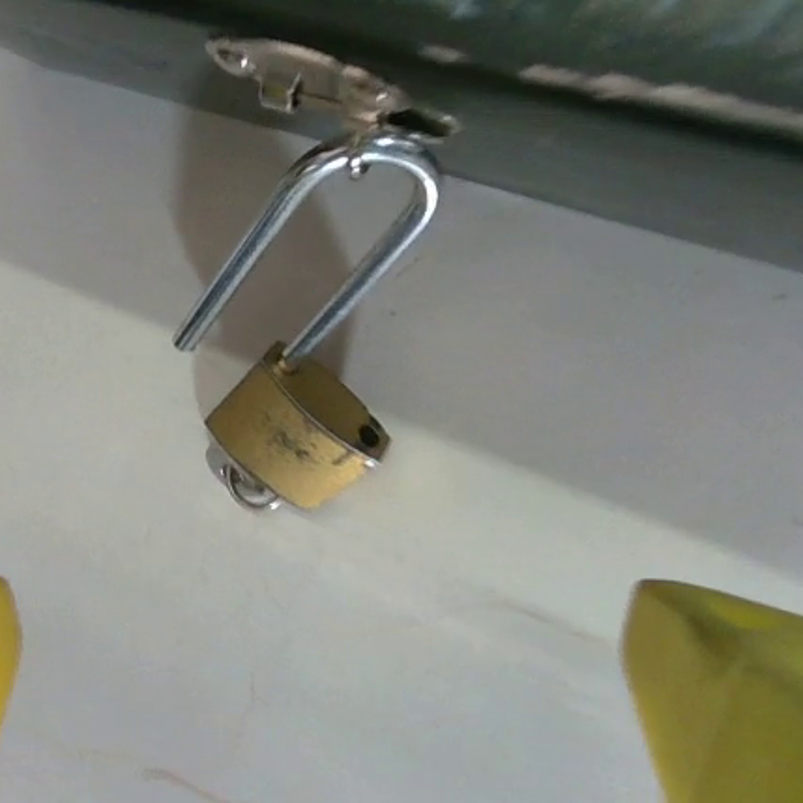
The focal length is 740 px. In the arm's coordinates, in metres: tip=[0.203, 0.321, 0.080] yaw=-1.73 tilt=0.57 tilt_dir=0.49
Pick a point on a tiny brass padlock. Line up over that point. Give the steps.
Tiny brass padlock: at (298, 433)
Spot straight below the gripper: (429, 512)
Offset right in the image ≈ -0.020 m
Offset up in the image ≈ 0.018 m
Image right, in the arm's axes = (cos(yaw), sin(yaw)) = (cos(-1.73), sin(-1.73)) = (-0.159, -0.987)
Image up, in the arm's axes = (-sin(yaw), cos(yaw)) = (0.987, -0.159)
Move = offset right × image right + offset up × image up = -0.020 × (-0.159, -0.987) + 0.018 × (0.987, -0.159) = (0.021, 0.017) m
New position = tip + move = (0.203, 0.321) + (0.021, 0.017) = (0.224, 0.338) m
Length of the move = √(0.021² + 0.017²) = 0.027 m
Lined up before moving (within 0.02 m)? 0.027 ≥ 0.02, so no
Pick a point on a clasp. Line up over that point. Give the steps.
Clasp: at (317, 87)
Spot straight below the gripper: (429, 512)
Offset right in the image ≈ 0.004 m
Offset up in the image ≈ 0.063 m
Image right, in the arm's axes = (cos(yaw), sin(yaw)) = (cos(-1.73), sin(-1.73)) = (-0.159, -0.987)
Image up, in the arm's axes = (-sin(yaw), cos(yaw)) = (0.987, -0.159)
Move = offset right × image right + offset up × image up = 0.004 × (-0.159, -0.987) + 0.063 × (0.987, -0.159) = (0.062, -0.014) m
New position = tip + move = (0.203, 0.321) + (0.062, -0.014) = (0.265, 0.307) m
Length of the move = √(0.062² + (-0.014)²) = 0.064 m
Lined up before moving (within 0.02 m)? 0.064 ≥ 0.02, so no
